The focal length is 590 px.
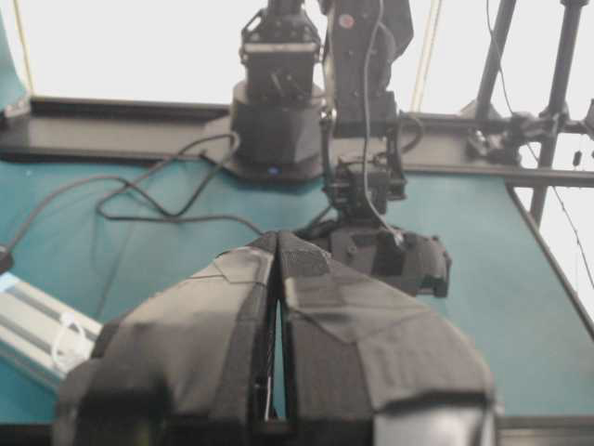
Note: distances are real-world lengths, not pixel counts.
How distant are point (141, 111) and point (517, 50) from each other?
2.621 ft

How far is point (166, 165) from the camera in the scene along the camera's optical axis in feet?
2.636

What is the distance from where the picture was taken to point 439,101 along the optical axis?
153.9 centimetres

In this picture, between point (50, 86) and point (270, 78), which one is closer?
point (270, 78)

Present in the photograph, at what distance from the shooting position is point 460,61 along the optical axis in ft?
4.865

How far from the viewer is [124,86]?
1.516 m

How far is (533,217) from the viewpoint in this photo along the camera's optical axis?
73.9 centimetres

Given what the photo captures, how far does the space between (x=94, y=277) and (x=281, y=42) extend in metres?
0.354

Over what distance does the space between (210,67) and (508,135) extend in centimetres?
82.8

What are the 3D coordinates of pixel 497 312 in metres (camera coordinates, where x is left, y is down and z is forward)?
(-0.214, 0.101, 0.580)

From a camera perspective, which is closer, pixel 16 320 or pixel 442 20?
pixel 16 320

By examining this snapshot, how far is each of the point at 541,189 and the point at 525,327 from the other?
12.47 inches

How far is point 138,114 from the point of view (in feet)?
3.100

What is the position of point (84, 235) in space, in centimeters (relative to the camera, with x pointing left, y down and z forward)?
(22.0, 2.8, 66.3)

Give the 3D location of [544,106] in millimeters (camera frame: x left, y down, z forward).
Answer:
(-391, -154, 868)

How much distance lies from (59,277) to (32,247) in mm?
67

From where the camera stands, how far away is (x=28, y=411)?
0.468 meters

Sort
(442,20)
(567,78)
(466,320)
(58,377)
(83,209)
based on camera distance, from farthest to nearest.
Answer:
(442,20) > (567,78) > (83,209) > (466,320) > (58,377)

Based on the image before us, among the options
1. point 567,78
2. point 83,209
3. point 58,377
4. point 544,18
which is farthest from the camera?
point 544,18

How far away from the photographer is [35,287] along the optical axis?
23.00 inches

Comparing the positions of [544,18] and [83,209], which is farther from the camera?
[544,18]

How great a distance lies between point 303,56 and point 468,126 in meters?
0.358

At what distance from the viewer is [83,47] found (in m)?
1.469
